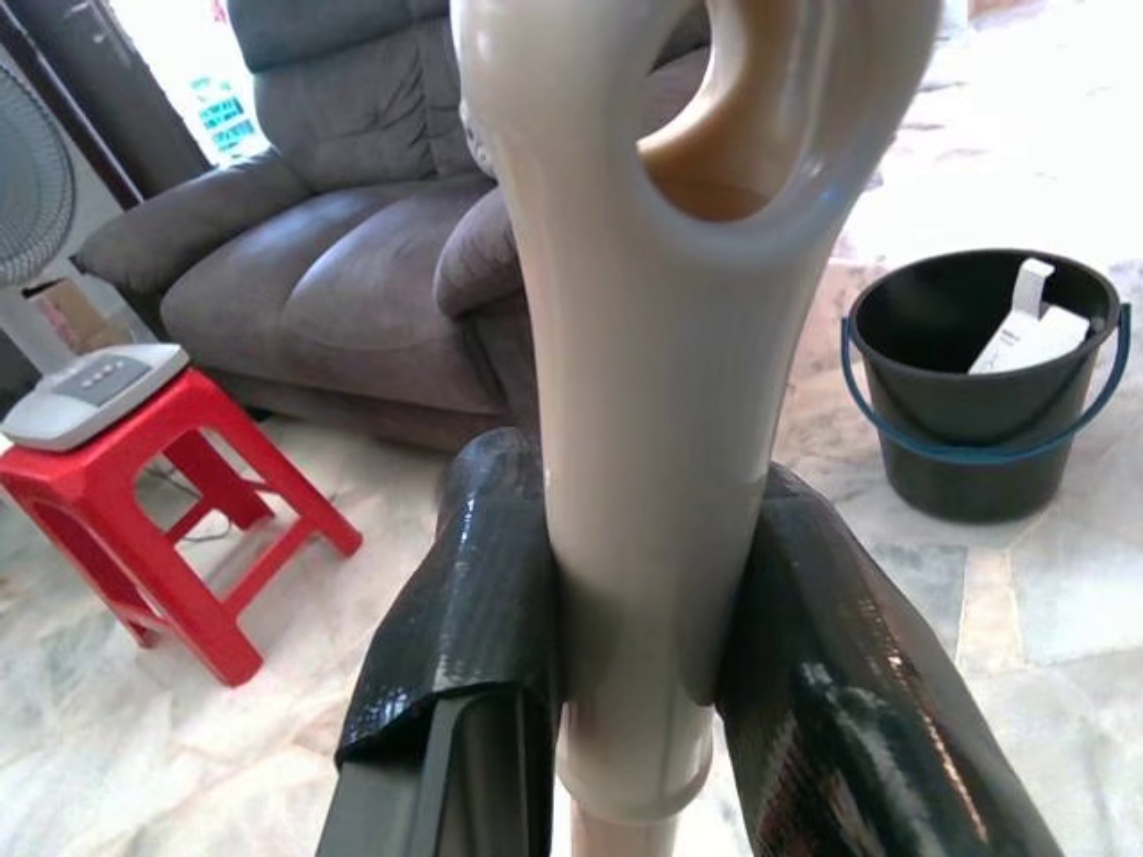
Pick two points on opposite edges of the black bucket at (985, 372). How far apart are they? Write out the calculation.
Physical span ≈ 33.6 cm
Opposite edges: (985, 250), (985, 520)
Apparent span = 520 − 250 = 270 px
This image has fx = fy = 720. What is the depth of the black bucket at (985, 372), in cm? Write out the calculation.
Depth = focal length × physical span ÷ apparent span = 720 × 33.6 ÷ 270 = 89.6 cm
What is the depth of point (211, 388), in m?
1.062
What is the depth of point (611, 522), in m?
0.063
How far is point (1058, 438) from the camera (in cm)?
78.9
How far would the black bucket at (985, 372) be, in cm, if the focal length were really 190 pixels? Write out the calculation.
Depth = focal length × physical span ÷ apparent span = 190 × 33.6 ÷ 270 = 23.6 cm
